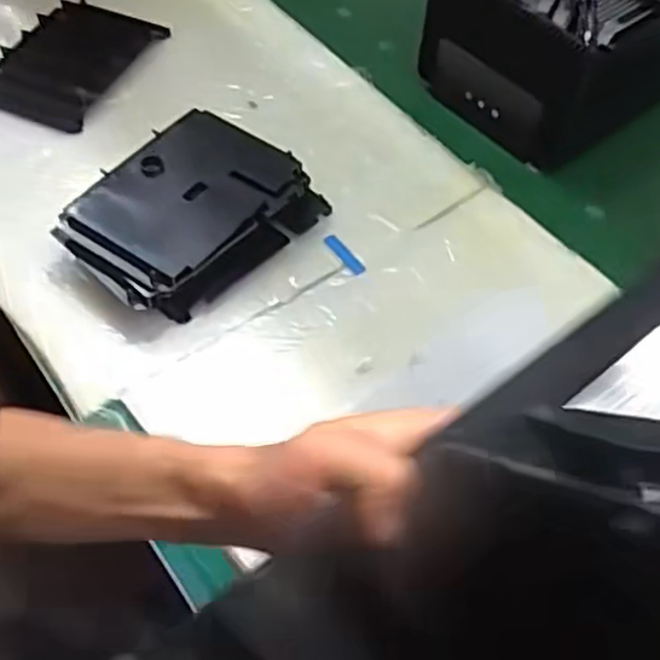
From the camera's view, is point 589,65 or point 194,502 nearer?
point 194,502

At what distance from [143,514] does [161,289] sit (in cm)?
28.4

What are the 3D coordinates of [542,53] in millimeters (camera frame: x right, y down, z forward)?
(197, -256, 709)

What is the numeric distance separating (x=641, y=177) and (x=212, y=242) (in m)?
0.468

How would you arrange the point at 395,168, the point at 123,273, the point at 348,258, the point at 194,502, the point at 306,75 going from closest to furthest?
the point at 194,502, the point at 123,273, the point at 348,258, the point at 395,168, the point at 306,75

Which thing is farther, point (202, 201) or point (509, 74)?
point (509, 74)

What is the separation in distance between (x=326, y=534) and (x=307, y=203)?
435 millimetres

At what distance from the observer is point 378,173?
735 millimetres

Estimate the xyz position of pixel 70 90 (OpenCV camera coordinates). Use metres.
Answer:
(-0.264, -0.244, 0.785)

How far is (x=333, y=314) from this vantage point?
2.134 ft

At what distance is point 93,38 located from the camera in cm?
84.5

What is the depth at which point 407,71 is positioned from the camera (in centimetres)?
87.7

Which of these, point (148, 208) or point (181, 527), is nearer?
point (181, 527)

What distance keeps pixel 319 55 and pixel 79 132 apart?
0.279 meters

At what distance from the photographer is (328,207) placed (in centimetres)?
70.7

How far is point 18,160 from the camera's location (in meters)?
0.748

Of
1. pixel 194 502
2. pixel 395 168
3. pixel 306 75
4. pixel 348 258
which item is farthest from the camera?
pixel 306 75

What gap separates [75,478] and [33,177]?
1.457 ft

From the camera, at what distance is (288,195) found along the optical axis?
2.178 ft

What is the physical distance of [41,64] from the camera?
2.636ft

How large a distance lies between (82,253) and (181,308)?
9.2 cm

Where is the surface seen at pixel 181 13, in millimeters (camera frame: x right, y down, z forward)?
(-182, -388, 944)

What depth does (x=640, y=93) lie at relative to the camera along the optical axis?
779 mm
